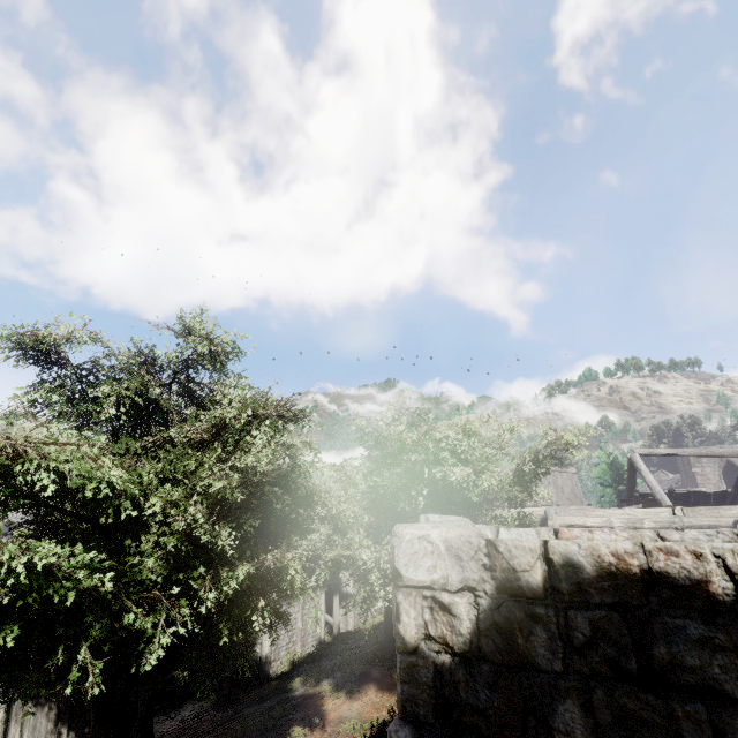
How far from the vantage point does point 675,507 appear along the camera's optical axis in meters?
15.4

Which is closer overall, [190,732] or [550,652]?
[550,652]

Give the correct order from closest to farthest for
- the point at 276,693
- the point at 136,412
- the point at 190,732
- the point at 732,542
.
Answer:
the point at 732,542 < the point at 136,412 < the point at 190,732 < the point at 276,693

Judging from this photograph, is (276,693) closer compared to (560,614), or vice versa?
(560,614)

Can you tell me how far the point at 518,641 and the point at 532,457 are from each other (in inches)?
388

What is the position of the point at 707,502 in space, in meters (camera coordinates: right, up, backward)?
(18.93, -7.45, -20.64)

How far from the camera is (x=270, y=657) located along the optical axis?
706 inches

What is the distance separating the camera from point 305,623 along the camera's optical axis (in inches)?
817

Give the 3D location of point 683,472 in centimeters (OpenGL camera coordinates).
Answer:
(3494, -1148, -4103)

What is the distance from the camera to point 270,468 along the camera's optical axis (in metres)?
5.11

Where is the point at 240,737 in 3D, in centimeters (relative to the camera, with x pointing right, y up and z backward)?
(-411, -1176, -1178)

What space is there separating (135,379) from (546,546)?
6069 millimetres

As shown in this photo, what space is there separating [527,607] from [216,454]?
484 centimetres

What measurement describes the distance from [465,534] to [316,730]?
46.0 ft

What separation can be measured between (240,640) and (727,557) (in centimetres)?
850

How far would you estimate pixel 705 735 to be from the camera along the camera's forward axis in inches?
81.0

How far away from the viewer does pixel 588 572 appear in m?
2.51

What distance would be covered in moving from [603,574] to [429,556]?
1.18 meters

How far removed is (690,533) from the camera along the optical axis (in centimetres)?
241

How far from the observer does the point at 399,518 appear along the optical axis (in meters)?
12.5

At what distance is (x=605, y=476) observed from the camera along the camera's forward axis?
31391 millimetres

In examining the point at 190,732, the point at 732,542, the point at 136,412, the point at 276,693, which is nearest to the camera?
the point at 732,542

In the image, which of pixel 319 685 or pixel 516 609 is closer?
pixel 516 609
